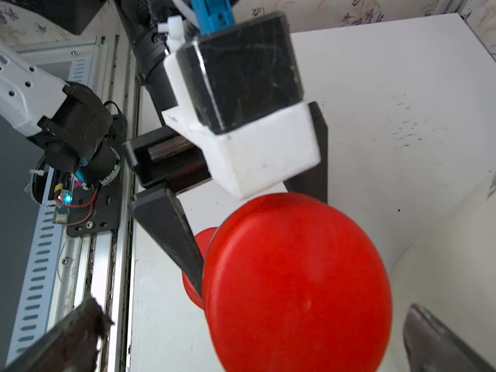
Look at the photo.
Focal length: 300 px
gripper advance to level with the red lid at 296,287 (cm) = 0.6
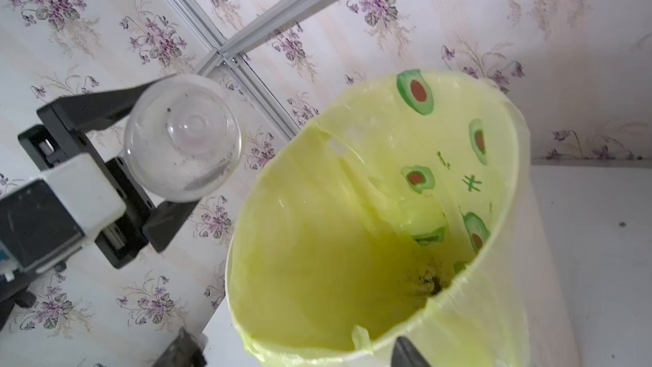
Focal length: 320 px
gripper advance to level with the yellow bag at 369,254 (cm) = 28.0
